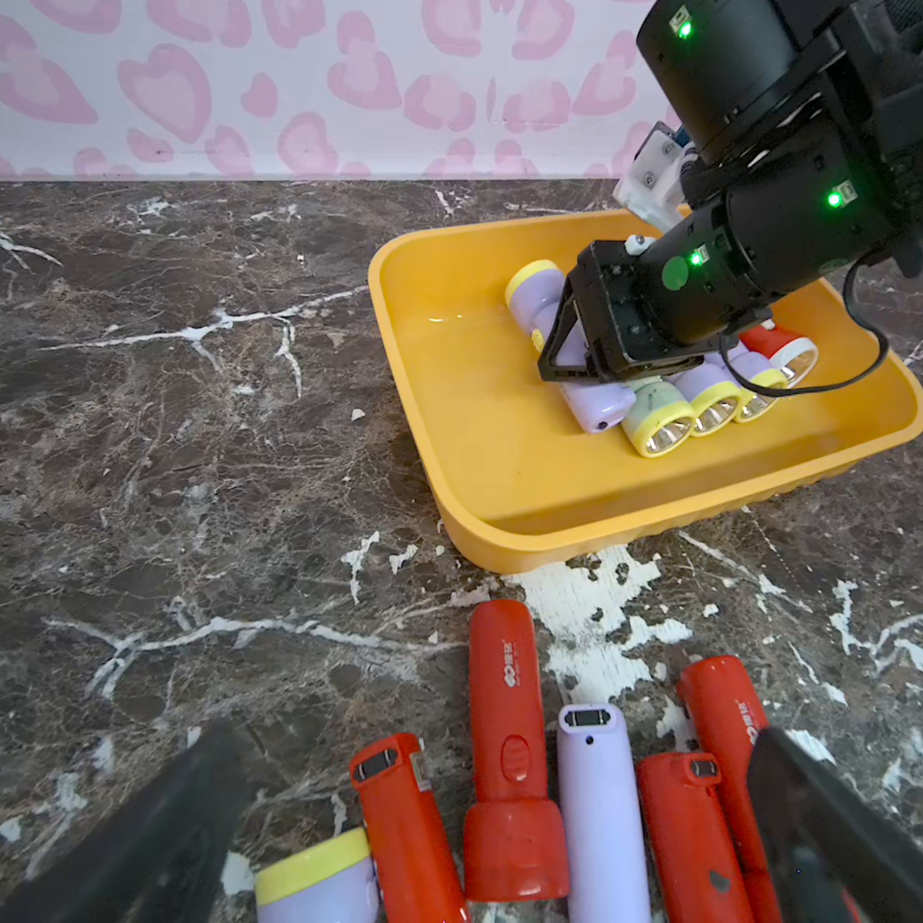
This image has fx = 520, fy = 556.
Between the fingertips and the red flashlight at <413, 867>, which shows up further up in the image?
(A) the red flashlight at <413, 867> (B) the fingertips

(B)

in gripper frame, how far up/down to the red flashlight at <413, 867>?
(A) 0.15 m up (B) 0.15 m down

(B)

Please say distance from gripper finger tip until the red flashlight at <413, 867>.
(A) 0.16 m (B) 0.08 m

(A)

